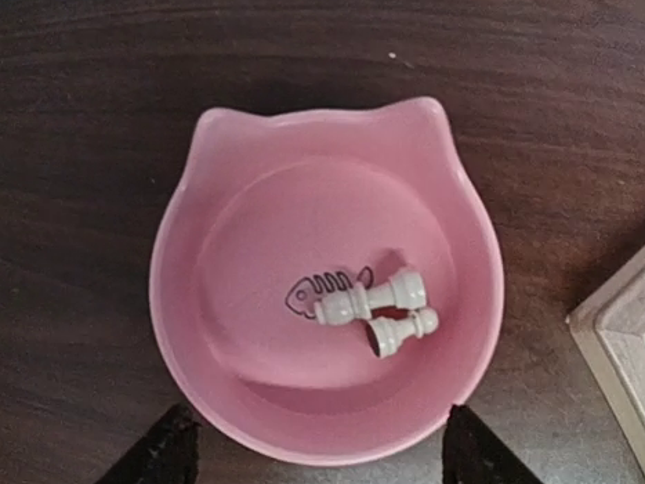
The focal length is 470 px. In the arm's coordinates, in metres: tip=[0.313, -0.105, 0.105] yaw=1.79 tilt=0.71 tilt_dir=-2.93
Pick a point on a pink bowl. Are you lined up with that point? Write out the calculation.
Pink bowl: at (318, 429)
Where the gripper would land if it went straight down: (320, 382)
Error right in the picture ≈ -0.001 m
Error up in the picture ≈ -0.016 m
Picture right, in the arm's axes = (cos(yaw), sin(yaw)) = (cos(1.79), sin(1.79)) = (-0.217, 0.976)
Picture up, in the arm's axes = (-sin(yaw), cos(yaw)) = (-0.976, -0.217)
Move = error right × picture right + error up × picture up = -0.001 × (-0.217, 0.976) + (-0.016) × (-0.976, -0.217) = (0.016, 0.002) m
Goal = tip + move = (0.313, -0.105) + (0.016, 0.002) = (0.329, -0.103) m
Length of the move = √(0.016² + 0.002²) = 0.016 m
Lined up (within 0.02 m)? 0.016 < 0.02, so yes
